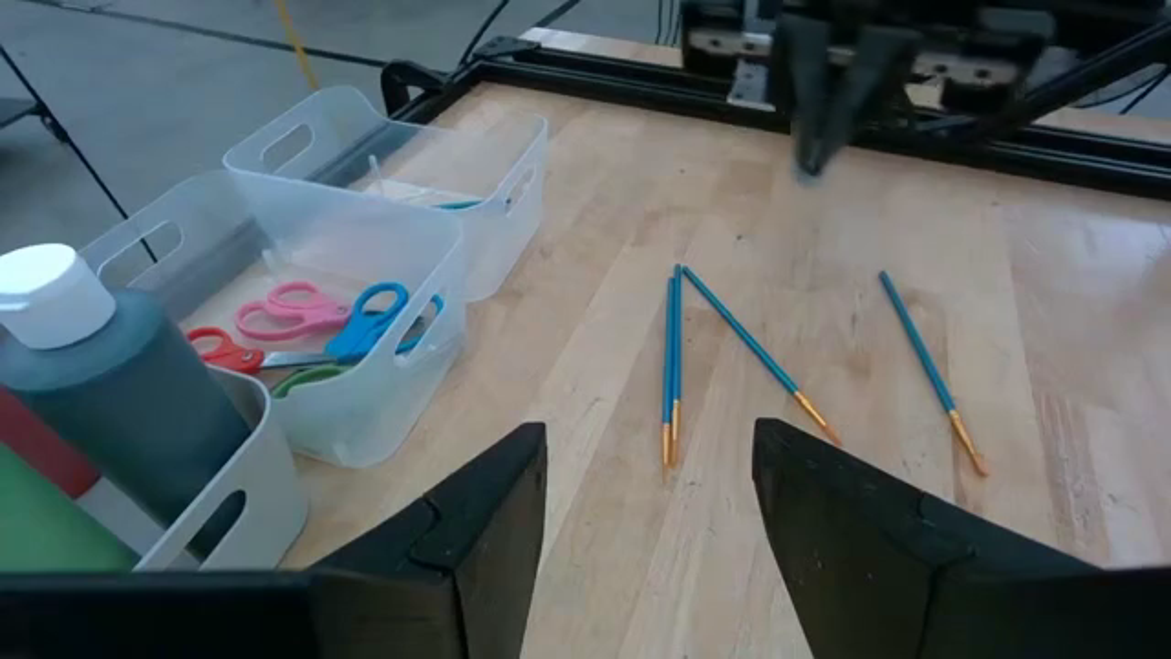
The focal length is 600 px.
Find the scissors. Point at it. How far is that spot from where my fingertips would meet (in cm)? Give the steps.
Where the fingertips would meet: pixel (645, 439), depth ≈ 11.0 cm
Scissors: pixel (315, 312), depth ≈ 38.9 cm
Forward = object depth - fingertip depth = 38.9 - 11.0 = 27.9 cm
Right of the fingertips ≈ -19.1 cm
Down from the fingertips ≈ -3.4 cm
Distance = √(forward² + right² + down²) = √(27.9² + (-19.1)² + (-3.4)²) = 34.0 cm
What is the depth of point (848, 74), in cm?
30.2
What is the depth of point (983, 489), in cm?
31.4
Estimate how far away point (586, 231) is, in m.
0.474
